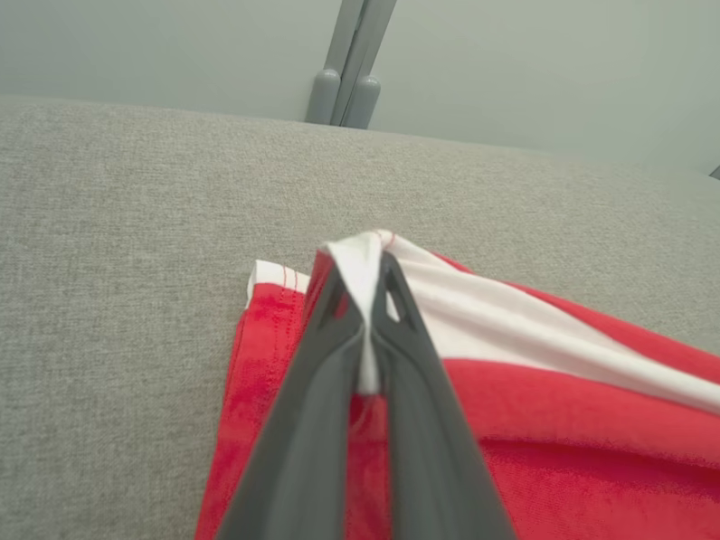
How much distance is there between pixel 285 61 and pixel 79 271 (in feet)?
1.763

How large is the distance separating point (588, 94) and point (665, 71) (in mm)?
157

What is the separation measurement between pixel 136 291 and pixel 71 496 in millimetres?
73

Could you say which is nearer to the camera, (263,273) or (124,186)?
(263,273)

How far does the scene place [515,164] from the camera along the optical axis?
0.365 m

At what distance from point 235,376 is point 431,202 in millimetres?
170

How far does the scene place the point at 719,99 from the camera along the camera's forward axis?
0.892 meters

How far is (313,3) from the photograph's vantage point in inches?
22.03

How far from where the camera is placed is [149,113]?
254 millimetres

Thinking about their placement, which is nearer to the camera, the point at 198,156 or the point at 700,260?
the point at 198,156

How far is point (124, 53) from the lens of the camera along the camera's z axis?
54.2 cm

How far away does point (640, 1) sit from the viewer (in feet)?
2.221

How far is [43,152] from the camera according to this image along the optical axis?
0.206 meters

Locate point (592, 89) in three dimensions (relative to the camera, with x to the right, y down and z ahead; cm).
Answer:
(43.4, -33.7, 79.7)

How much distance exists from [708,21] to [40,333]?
1043 mm

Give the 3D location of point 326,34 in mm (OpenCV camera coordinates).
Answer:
(-46, -333, 598)

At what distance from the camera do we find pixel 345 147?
0.977 feet

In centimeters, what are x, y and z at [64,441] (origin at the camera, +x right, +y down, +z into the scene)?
(-9.0, 5.3, 13.3)

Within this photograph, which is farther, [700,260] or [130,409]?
[700,260]

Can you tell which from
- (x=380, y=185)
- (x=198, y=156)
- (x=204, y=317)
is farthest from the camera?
(x=380, y=185)

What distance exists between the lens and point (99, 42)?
521 millimetres

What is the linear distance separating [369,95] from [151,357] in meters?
0.625

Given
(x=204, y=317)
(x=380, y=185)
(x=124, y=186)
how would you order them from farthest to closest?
(x=380, y=185) → (x=124, y=186) → (x=204, y=317)
